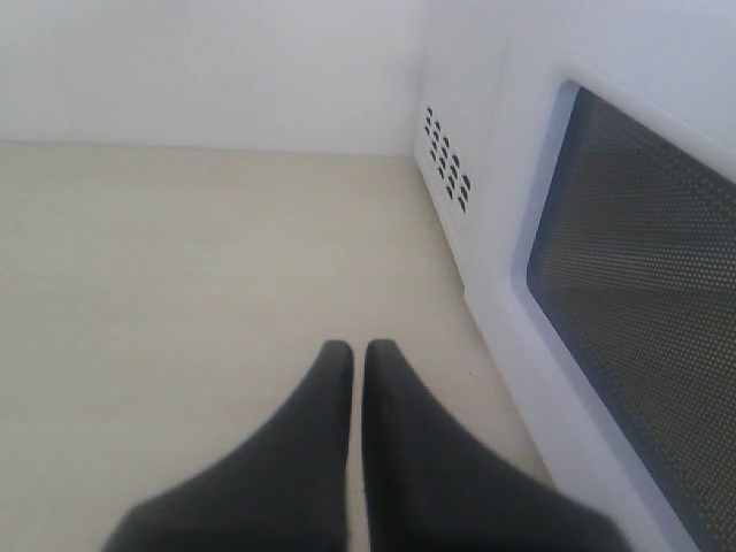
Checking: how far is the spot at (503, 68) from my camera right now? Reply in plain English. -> The spot at (503, 68) is at a depth of 37.1 cm.
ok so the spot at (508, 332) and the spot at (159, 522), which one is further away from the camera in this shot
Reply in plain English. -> Between the spot at (159, 522) and the spot at (508, 332), the one that lies farther from the camera is the spot at (508, 332).
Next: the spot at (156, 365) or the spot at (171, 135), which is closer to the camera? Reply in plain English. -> Measured from the camera, the closer of the spot at (156, 365) and the spot at (171, 135) is the spot at (156, 365).
